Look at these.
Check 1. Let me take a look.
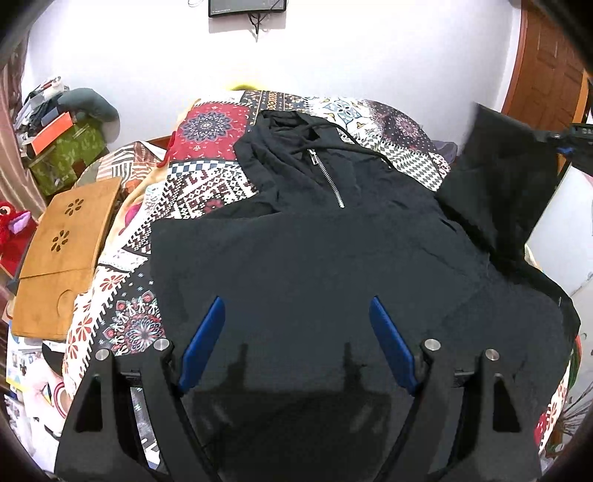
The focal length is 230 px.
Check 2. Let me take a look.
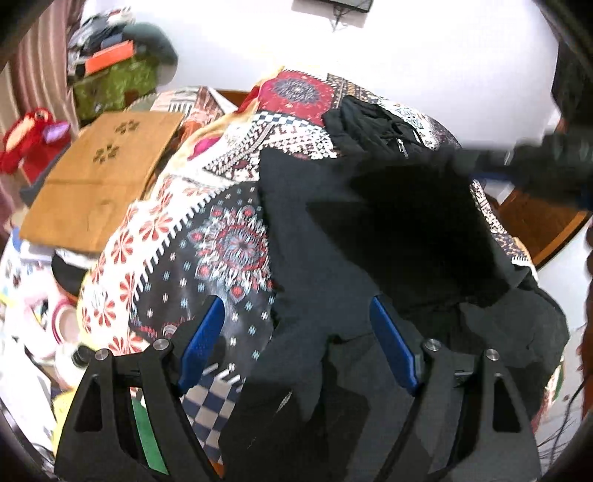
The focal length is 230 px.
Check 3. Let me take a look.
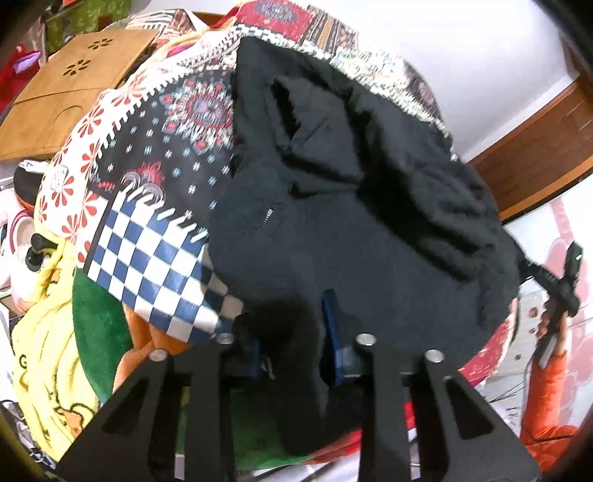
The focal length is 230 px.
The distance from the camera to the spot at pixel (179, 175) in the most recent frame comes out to 16 cm.
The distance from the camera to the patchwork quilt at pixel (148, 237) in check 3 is 14 cm.
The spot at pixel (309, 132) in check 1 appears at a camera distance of 37 cm.
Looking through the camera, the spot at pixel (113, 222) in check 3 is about 13 cm away.
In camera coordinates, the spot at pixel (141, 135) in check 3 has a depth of 15 cm.
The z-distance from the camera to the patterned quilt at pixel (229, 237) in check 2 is 21 cm.
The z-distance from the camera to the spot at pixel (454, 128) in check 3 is 149 cm.
